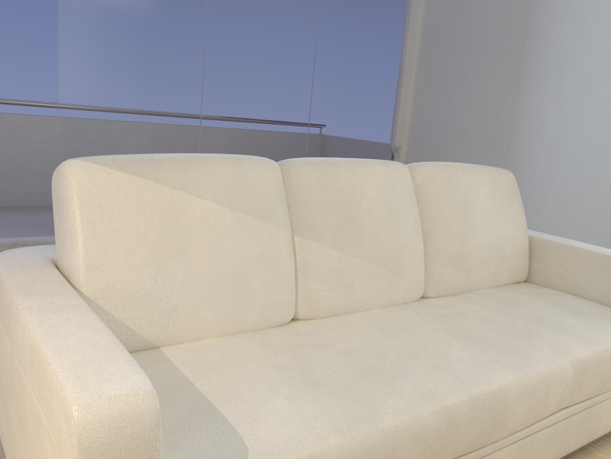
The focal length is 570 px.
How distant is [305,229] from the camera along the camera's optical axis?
68.4 inches

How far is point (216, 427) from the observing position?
1109 millimetres

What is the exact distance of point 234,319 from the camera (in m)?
1.56

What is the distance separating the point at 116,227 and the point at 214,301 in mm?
321

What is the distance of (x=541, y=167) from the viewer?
4.33m

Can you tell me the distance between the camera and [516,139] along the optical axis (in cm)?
448

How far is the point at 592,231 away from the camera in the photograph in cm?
403

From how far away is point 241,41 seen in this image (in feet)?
14.0

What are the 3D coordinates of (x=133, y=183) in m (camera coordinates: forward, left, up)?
(1.44, 0.44, 0.12)

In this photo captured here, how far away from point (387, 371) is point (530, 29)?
379cm

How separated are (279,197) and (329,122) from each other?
3324mm

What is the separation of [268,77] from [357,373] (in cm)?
345

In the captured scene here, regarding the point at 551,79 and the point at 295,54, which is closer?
the point at 551,79

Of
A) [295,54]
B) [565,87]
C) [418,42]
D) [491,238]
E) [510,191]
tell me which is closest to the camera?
[491,238]

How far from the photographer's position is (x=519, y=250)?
236cm

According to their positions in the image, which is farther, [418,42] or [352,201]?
[418,42]

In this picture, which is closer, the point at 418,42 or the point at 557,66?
the point at 557,66

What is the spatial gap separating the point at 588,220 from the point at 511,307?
245cm

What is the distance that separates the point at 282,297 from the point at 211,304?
237 millimetres

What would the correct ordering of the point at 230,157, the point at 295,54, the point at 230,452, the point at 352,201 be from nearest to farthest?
1. the point at 230,452
2. the point at 230,157
3. the point at 352,201
4. the point at 295,54

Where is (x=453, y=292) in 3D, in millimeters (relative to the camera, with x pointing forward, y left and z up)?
(2126, -557, -237)

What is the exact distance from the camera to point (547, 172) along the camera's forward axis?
429cm

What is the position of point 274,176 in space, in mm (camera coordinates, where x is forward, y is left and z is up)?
(1707, 94, 161)
